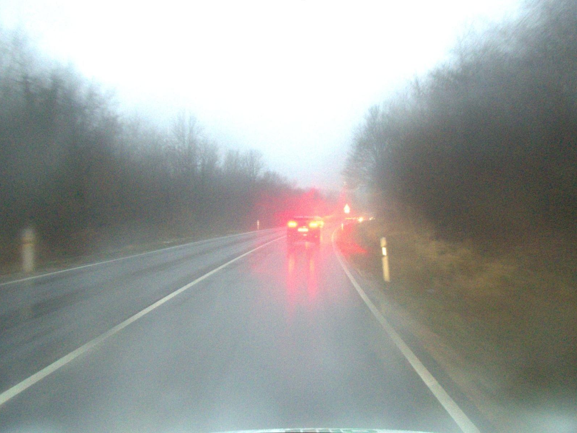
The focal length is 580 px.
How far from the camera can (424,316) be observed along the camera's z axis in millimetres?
9357

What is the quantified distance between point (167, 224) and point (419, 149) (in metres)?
28.7

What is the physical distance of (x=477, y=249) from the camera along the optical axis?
17.7 m

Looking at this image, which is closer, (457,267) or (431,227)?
(457,267)

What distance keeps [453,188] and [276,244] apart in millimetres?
9396

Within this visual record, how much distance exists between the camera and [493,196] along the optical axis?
1915 centimetres

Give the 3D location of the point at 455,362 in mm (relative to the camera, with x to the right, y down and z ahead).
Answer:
(1927, 1602, 6695)

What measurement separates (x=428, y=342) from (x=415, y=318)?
5.93ft

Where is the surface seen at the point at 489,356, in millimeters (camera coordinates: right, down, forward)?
(2353, 1558, 6767)

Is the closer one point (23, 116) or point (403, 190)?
point (23, 116)

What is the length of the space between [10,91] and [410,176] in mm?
21674

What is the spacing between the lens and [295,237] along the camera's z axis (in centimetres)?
2980

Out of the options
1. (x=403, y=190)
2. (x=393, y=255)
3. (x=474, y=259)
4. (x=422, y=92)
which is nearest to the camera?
(x=393, y=255)

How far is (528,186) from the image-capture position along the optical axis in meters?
16.0

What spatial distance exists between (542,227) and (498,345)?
942 centimetres

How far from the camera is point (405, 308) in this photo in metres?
10.3

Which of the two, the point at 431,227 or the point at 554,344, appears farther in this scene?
the point at 431,227

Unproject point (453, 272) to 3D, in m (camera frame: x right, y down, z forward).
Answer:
(4.90, 1.57, 17.17)

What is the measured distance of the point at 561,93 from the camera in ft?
15.8

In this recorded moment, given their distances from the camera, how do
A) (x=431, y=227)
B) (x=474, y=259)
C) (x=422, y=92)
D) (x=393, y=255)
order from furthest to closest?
(x=422, y=92)
(x=431, y=227)
(x=474, y=259)
(x=393, y=255)

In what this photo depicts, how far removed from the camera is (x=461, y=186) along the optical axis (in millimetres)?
25289

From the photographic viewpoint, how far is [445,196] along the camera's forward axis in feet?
85.1

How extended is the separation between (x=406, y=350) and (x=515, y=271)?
299 inches
